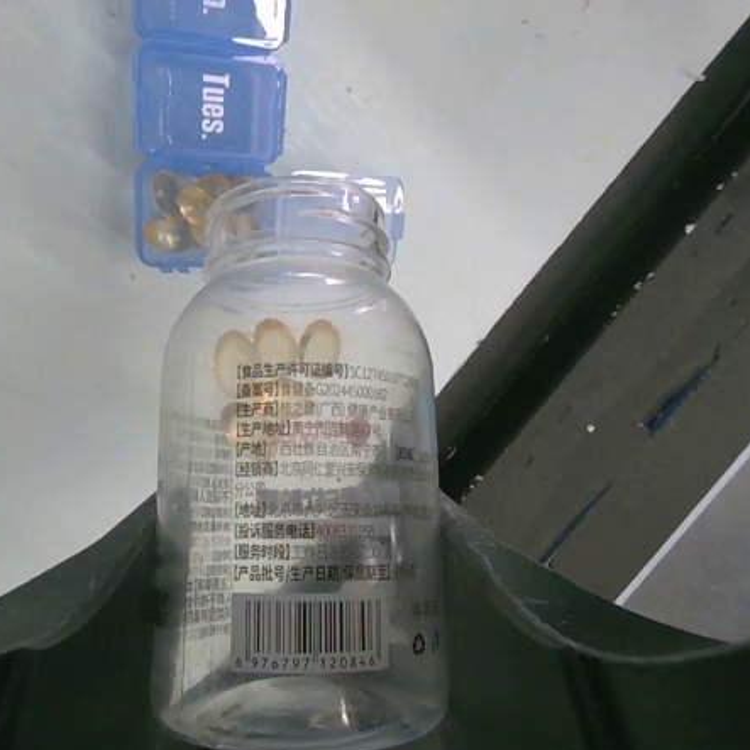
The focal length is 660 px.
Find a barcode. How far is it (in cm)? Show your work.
Location: (322, 634)
Endpoints: (232, 633), (383, 633)
Span in the image = 383 − 232 = 151 px
Actual span ≈ 2.3 cm
Depth = focal length × actual span ÷ span in the image = 660 × 2.3 ÷ 151 = 10.1 cm
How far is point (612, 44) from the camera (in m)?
0.231
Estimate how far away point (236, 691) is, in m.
0.096
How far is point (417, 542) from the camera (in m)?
0.110
